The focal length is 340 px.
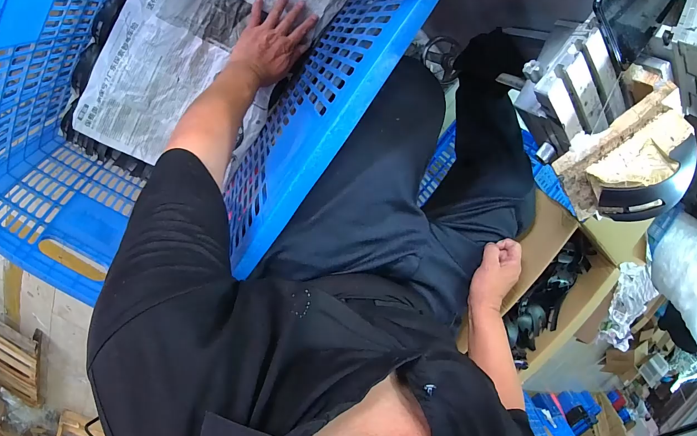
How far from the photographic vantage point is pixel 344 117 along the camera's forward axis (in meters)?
0.334

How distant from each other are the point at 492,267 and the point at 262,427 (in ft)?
1.412

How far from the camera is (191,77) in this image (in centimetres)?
53.2

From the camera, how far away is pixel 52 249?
93.6cm

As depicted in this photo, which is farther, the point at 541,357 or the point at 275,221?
the point at 541,357

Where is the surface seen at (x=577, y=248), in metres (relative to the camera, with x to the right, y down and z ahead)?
(0.566, 0.088, 0.703)

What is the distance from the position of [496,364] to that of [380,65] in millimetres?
438

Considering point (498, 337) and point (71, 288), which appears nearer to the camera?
point (71, 288)

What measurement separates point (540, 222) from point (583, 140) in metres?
0.401

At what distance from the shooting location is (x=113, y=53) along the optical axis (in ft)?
1.498

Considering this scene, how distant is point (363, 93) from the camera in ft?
1.071

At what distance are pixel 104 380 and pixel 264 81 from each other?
1.647 feet

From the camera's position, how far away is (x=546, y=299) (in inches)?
31.34

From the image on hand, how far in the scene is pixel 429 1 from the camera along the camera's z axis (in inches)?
11.32

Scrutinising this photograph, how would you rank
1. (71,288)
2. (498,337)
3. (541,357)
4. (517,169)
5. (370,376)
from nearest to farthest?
(370,376), (71,288), (498,337), (517,169), (541,357)

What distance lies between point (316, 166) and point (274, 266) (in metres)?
0.138

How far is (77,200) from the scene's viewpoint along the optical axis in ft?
1.560

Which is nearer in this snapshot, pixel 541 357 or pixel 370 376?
pixel 370 376

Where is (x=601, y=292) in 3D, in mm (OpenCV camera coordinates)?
(706, 220, 739)

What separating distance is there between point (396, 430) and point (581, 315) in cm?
84.7

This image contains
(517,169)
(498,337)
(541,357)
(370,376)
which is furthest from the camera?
(541,357)

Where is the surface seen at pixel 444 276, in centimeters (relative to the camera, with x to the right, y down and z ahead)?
(14.8, 9.0, 50.5)

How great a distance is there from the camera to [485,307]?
19.60 inches
